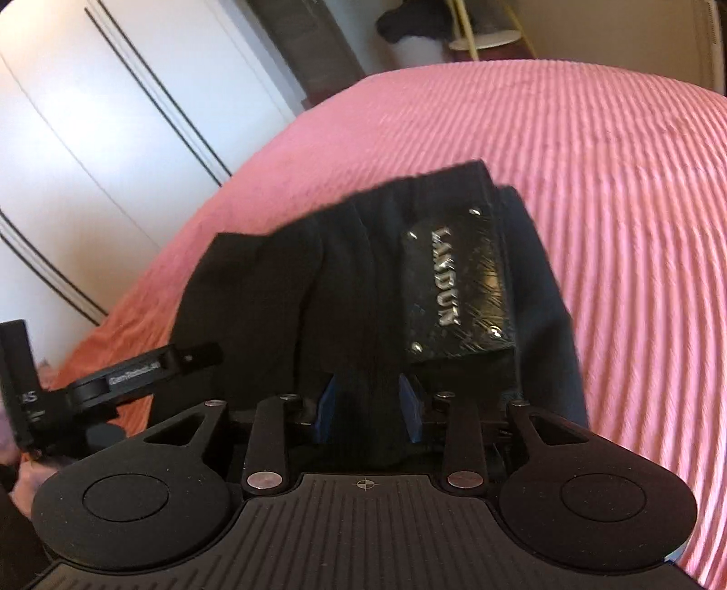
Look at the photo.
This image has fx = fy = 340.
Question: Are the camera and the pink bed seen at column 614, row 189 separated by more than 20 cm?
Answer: yep

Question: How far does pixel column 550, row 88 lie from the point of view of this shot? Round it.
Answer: 39 cm

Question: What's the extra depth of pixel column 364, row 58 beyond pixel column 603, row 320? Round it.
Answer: 210 cm

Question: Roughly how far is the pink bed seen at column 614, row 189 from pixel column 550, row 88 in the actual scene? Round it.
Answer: 26 cm

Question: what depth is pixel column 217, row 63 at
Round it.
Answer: 113 cm

